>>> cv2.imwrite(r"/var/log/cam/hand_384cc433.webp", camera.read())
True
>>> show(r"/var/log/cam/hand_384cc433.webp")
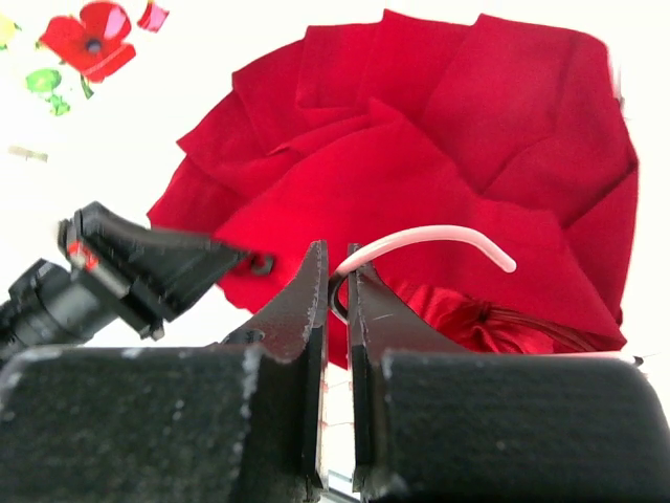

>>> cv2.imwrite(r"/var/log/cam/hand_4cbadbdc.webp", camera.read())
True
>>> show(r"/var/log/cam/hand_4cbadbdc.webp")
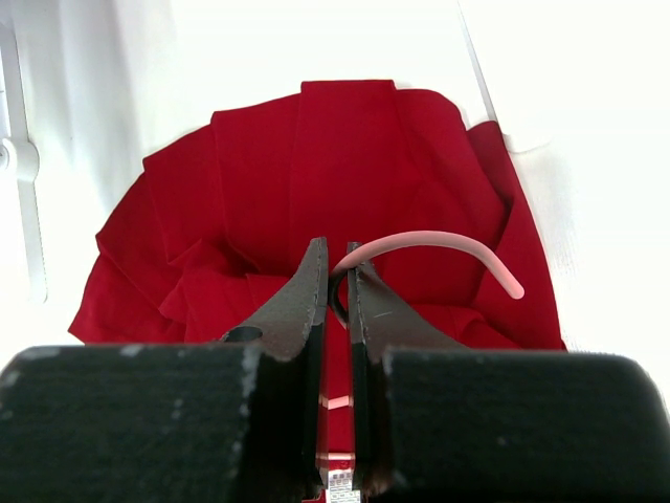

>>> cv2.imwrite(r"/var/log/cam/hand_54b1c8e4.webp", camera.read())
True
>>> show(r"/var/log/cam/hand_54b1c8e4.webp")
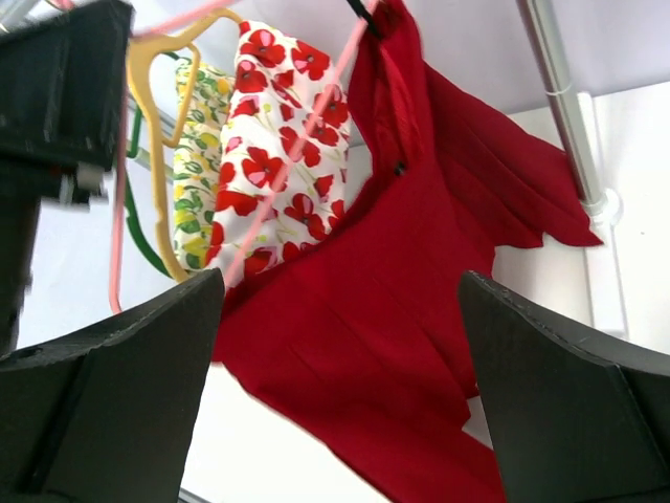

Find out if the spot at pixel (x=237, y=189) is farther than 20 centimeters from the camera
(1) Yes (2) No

(1)

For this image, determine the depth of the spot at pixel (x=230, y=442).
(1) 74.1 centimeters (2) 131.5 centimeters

(1)

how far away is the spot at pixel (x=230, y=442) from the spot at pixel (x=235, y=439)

1.0 centimeters.

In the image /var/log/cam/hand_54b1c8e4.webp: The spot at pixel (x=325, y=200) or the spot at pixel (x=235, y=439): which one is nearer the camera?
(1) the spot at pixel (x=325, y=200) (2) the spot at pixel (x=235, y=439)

(1)

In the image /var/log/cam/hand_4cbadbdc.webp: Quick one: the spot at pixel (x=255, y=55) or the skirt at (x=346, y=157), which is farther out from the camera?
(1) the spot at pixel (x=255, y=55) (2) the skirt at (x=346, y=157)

(1)

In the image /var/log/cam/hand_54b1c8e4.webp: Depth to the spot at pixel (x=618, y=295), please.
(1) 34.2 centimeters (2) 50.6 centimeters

(2)

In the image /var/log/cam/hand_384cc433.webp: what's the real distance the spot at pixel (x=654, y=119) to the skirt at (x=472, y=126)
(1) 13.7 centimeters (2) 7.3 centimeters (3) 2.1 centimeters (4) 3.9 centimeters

(1)

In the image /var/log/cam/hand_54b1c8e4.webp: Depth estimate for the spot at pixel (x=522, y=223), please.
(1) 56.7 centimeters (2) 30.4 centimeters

(1)

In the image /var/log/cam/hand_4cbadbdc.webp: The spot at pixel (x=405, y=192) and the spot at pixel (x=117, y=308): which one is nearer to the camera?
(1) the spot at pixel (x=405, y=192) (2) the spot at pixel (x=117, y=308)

(1)

